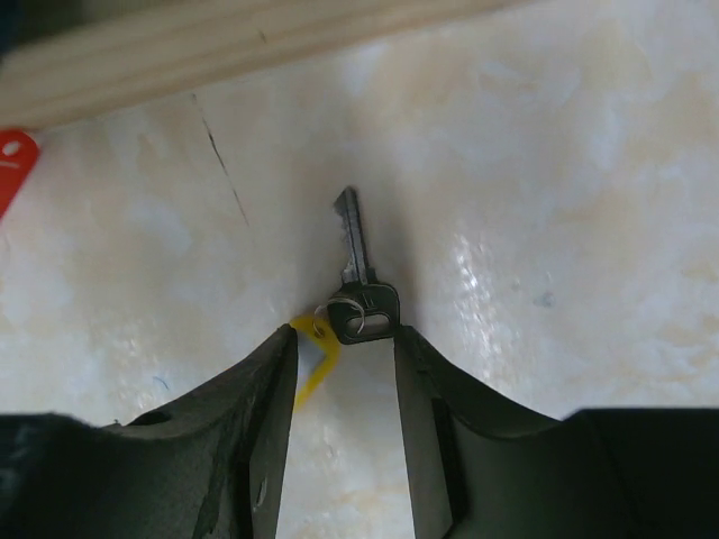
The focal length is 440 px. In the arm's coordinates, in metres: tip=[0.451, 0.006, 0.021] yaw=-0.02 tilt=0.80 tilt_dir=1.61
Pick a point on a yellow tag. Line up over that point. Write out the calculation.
Yellow tag: pixel (328, 343)
Where the gripper would land: (348, 332)
Offset right in the image: about -0.007 m
Offset up in the image: about -0.005 m
Image right, in the arm's axes = (cos(yaw), sin(yaw)) = (cos(-0.02), sin(-0.02)) = (1.000, -0.020)
Image up, in the arm's axes = (-sin(yaw), cos(yaw)) = (0.020, 1.000)
Move = offset right * image right + offset up * image up = -0.007 * (1.000, -0.020) + (-0.005) * (0.020, 1.000) = (-0.007, -0.005) m
New position = tip + move = (0.451, 0.006) + (-0.007, -0.005) = (0.444, 0.001) m
Length of the move = sqrt((-0.007)^2 + (-0.005)^2) = 0.009 m
Lined up already (within 0.02 m)? 0.009 < 0.02, so yes
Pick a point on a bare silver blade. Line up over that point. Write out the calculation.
Bare silver blade: pixel (355, 272)
Where the gripper would land: (348, 332)
Offset right in the image: about 0.002 m
Offset up in the image: about 0.020 m
Image right, in the arm's axes = (cos(yaw), sin(yaw)) = (cos(-0.02), sin(-0.02)) = (1.000, -0.020)
Image up, in the arm's axes = (-sin(yaw), cos(yaw)) = (0.020, 1.000)
Move = offset right * image right + offset up * image up = 0.002 * (1.000, -0.020) + 0.020 * (0.020, 1.000) = (0.002, 0.020) m
New position = tip + move = (0.451, 0.006) + (0.002, 0.020) = (0.453, 0.026) m
Length of the move = sqrt(0.002^2 + 0.020^2) = 0.02010 m
Lined up already (within 0.02 m)? 0.02010 >= 0.02, so no
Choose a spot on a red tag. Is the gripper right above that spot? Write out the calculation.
Red tag: pixel (18, 148)
Where the gripper would land: (348, 332)
Offset right in the image: about -0.107 m
Offset up in the image: about 0.060 m
Image right, in the arm's axes = (cos(yaw), sin(yaw)) = (cos(-0.02), sin(-0.02)) = (1.000, -0.020)
Image up, in the arm's axes = (-sin(yaw), cos(yaw)) = (0.020, 1.000)
Move = offset right * image right + offset up * image up = -0.107 * (1.000, -0.020) + 0.060 * (0.020, 1.000) = (-0.106, 0.062) m
New position = tip + move = (0.451, 0.006) + (-0.106, 0.062) = (0.345, 0.068) m
Length of the move = sqrt((-0.106)^2 + 0.062^2) = 0.123 m
Lined up (within 0.02 m)? 0.123 >= 0.02, so no
